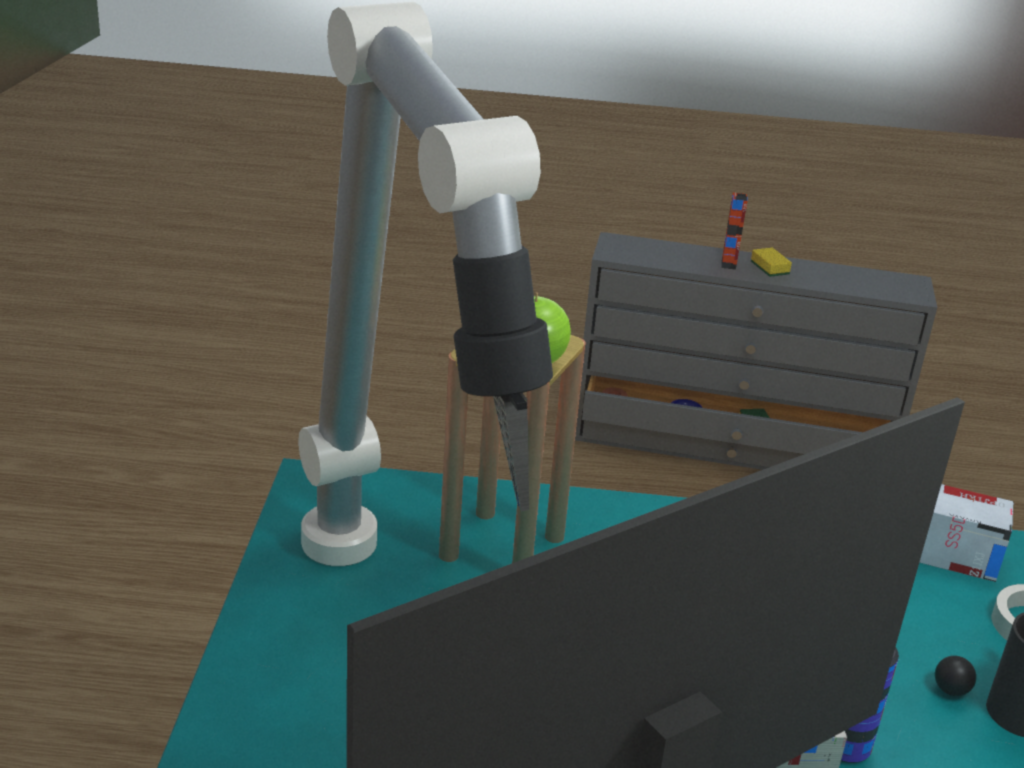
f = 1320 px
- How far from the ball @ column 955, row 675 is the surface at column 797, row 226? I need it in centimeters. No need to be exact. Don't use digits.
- Three hundred fifty-five centimetres
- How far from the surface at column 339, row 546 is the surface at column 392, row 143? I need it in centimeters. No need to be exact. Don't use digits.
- Fifty-one centimetres
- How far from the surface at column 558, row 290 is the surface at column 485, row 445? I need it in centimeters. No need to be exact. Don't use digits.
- Two hundred sixty-five centimetres
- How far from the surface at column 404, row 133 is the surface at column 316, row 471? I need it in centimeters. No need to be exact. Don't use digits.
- Four hundred four centimetres
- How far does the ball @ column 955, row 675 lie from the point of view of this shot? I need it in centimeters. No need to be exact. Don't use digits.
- One hundred forty centimetres
